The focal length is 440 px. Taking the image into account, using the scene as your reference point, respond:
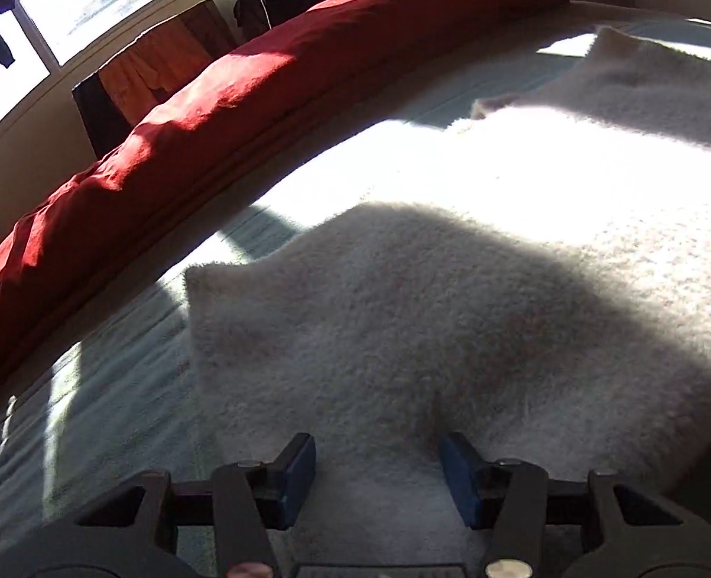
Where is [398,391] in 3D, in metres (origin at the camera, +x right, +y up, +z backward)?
(0.017, -0.041, -0.171)

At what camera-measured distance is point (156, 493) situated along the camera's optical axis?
77 mm

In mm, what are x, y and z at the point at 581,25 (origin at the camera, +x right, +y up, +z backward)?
(356, 448, -560)

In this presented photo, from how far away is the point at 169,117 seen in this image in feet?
2.133

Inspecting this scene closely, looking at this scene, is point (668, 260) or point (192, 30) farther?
point (192, 30)

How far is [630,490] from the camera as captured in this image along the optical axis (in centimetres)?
7.1

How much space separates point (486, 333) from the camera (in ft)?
0.548

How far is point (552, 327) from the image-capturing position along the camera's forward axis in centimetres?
15.4

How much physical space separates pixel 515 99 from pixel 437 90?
0.661ft

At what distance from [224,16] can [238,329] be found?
1936mm

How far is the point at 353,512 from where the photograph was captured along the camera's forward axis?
0.442 ft

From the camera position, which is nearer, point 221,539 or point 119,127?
point 221,539

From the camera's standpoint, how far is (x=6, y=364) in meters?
0.548

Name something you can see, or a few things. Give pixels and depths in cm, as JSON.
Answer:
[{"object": "cream fuzzy garment", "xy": [502, 271], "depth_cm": 18.2}, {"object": "grey-green bed sheet", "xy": [107, 390], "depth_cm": 35.6}]

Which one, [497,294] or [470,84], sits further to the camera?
[470,84]

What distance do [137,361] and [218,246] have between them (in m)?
0.148

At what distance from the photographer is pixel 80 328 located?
1.650 feet

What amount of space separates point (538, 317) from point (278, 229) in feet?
0.978
